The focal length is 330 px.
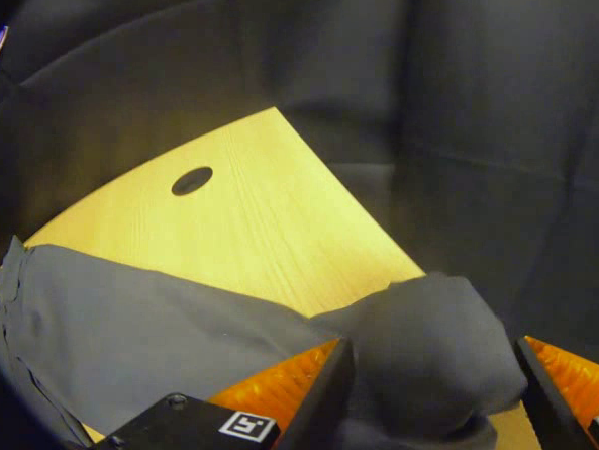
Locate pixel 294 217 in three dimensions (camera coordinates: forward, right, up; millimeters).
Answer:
(261, -4, 6)

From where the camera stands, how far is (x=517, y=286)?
1.460 ft

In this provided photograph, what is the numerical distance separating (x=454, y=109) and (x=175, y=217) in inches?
15.18

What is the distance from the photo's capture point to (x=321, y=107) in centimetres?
49.3

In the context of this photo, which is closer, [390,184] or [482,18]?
[482,18]

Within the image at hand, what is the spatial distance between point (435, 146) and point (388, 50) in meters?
0.19

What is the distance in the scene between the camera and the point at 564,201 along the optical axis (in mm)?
312

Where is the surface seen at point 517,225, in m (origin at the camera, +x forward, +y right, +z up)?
(0.393, 0.314, -0.003)

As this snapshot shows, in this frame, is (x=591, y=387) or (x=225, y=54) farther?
(x=225, y=54)

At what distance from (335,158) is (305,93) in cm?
14.4

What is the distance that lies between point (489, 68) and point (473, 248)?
337mm

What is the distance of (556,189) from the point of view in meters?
0.32

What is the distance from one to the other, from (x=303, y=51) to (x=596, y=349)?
0.74 m

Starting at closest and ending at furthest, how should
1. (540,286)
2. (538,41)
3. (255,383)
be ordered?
(255,383), (538,41), (540,286)

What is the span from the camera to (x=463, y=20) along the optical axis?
0.969 feet

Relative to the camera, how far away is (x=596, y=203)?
0.27 m

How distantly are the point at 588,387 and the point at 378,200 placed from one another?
559mm

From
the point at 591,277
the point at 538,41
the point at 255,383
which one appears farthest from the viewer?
the point at 591,277

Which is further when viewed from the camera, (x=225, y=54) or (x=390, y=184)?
(x=390, y=184)

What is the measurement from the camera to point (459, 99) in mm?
368

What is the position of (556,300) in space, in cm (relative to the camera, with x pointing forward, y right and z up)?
(38.5, 39.5, -15.2)

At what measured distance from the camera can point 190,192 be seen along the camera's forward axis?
1.136 feet

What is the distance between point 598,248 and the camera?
29.0cm
